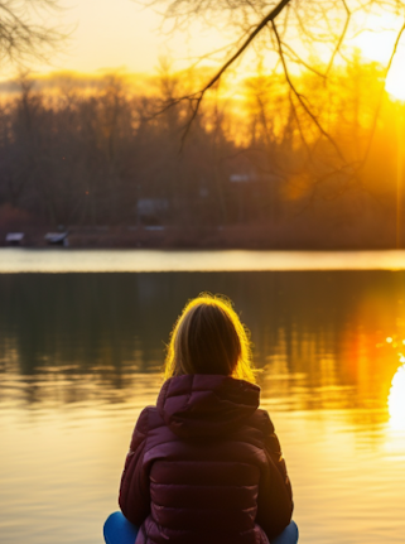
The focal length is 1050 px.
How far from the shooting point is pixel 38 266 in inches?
1803

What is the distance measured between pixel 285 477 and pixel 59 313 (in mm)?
21873

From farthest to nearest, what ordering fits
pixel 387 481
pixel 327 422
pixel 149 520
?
pixel 327 422 → pixel 387 481 → pixel 149 520

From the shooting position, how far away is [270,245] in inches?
2435

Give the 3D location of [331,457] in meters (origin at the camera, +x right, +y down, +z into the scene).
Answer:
(1.21, 1.74, 9.76)

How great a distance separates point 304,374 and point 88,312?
37.3 feet

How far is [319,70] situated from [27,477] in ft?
16.5

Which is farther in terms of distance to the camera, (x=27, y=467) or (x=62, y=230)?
(x=62, y=230)

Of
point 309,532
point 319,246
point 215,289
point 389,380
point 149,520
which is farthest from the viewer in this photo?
point 319,246

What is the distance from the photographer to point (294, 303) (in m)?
26.6

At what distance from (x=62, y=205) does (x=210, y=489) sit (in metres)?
76.0

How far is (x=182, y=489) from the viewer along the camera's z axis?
12.1 ft

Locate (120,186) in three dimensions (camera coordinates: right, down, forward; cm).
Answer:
(-598, -625, 7665)

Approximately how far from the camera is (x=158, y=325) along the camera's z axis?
22105 mm

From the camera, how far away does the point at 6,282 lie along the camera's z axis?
122ft

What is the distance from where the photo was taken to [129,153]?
7761 cm

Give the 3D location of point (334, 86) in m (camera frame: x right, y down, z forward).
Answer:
(0.71, -1.00, 5.66)

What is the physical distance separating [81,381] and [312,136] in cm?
942

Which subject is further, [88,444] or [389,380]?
[389,380]

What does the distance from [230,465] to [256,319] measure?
1897 centimetres

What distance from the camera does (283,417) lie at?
1171cm

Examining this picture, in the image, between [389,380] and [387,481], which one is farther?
[389,380]

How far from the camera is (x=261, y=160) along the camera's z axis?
18.2 ft
